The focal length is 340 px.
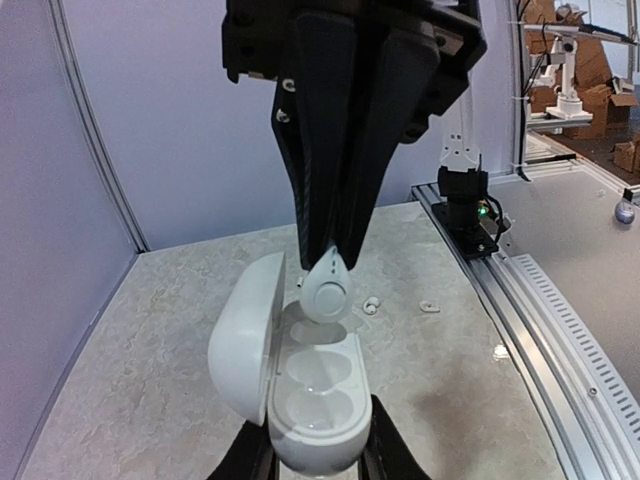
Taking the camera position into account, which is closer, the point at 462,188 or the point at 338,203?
the point at 338,203

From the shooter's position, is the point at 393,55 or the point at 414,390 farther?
the point at 414,390

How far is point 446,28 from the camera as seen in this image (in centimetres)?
10.7

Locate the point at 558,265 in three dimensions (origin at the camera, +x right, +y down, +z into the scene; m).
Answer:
(0.403, 0.050, 0.471)

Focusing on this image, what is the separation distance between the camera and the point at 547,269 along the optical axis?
1.551 ft

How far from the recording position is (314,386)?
0.250 ft

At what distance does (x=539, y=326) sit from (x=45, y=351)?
2.647ft

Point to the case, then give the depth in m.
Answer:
[312,395], 0.073 m

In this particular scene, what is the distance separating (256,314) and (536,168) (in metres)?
0.952

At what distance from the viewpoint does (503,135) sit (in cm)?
73.1

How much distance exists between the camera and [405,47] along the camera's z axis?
91mm

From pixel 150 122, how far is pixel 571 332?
90.2cm

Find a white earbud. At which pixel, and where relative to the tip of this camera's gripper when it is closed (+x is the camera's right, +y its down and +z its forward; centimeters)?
(325, 290), offset (0.2, -3.7, 0.3)

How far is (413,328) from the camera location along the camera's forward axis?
0.447 m

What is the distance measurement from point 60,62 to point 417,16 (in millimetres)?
862

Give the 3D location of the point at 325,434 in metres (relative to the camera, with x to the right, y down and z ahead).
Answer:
(0.002, 0.041, 0.062)

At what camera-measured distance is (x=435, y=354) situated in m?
0.400

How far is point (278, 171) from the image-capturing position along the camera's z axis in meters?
0.778

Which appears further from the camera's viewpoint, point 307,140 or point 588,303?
point 588,303
